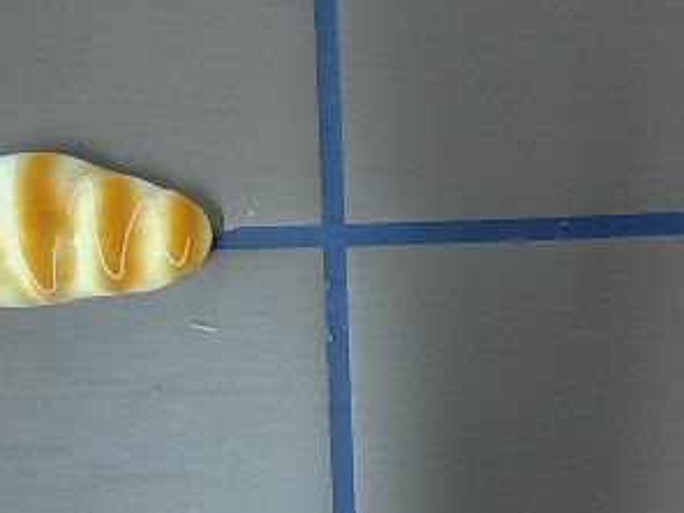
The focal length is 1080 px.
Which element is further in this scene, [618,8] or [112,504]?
[112,504]

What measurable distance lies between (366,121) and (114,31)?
0.110m

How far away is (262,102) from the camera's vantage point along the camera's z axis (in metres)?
0.474

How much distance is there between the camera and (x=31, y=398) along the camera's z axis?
1.612 feet

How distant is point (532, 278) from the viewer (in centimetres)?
46.9

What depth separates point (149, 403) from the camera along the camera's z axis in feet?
1.598

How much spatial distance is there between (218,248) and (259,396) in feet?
0.220

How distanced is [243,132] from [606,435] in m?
0.206

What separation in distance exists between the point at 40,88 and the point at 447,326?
0.198m

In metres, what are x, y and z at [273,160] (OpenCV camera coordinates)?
(-0.028, -0.040, 0.475)

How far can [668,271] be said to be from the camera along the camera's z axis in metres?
0.463

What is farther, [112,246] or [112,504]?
[112,504]

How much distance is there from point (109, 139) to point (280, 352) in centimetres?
11.5

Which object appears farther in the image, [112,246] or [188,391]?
[188,391]

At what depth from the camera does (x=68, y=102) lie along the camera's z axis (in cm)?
48.0

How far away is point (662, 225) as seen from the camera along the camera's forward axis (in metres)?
0.462

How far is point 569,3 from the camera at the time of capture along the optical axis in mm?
460

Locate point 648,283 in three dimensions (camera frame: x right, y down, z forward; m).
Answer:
(0.134, 0.011, 0.464)

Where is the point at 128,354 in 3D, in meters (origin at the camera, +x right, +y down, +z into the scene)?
(-0.092, 0.043, 0.486)

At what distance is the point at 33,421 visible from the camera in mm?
492

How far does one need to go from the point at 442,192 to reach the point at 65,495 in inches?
8.46
